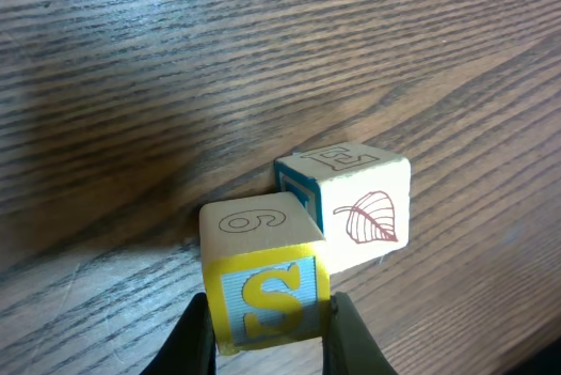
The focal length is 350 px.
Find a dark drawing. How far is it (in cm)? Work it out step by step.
Location: (243, 221)
Edge pixels: (219, 226), (284, 213)
Apparent size = sqrt((284 - 219)^2 + (226 - 213)^2) = 66 px
Physical size: about 1.8 cm
Depth = focal length * physical size / apparent size = 350 * 1.8 / 66 = 9.5 cm
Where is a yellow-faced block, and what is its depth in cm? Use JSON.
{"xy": [267, 279], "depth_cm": 7.9}
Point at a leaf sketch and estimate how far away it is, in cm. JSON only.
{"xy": [371, 212], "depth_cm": 9.7}
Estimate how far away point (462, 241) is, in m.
0.166
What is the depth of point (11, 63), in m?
0.082
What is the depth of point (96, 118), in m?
0.092
